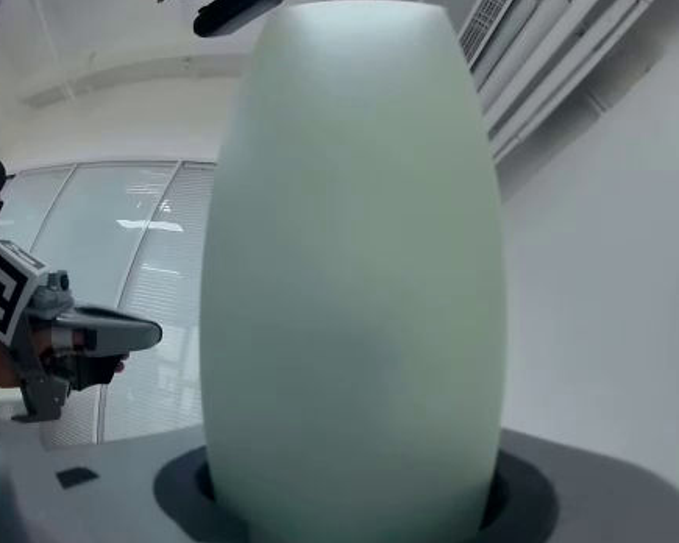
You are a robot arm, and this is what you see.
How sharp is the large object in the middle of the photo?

It looks soft and slightly blurred, with little surface detail.

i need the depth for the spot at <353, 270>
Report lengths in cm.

About 5.5 cm

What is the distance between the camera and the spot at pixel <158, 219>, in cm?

About 128.4 cm

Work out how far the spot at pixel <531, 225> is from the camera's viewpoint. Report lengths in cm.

About 154.4 cm

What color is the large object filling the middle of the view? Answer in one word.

Green

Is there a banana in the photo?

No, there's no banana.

